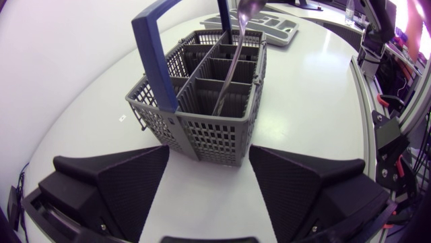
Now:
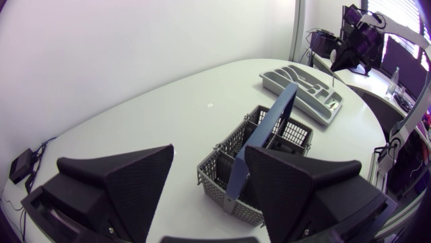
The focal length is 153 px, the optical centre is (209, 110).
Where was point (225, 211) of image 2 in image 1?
[192, 158]
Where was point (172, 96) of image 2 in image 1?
[117, 71]
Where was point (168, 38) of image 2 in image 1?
[102, 20]
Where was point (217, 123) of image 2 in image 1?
hidden
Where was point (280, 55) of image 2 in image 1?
hidden
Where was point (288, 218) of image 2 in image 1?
on the gripper
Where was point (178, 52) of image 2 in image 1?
[115, 30]
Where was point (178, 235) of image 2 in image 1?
hidden
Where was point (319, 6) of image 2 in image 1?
out of view
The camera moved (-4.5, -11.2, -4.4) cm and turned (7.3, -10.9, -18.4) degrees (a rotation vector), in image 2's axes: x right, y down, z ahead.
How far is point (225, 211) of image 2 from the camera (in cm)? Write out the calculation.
Match in image 1: (192, 158)
Lens distortion: too large to triangulate
Estimated depth: about 25.6 cm
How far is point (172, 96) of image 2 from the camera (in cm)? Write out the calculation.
Match in image 1: (117, 71)
Lens distortion: too large to triangulate
Estimated depth: about 61.7 cm
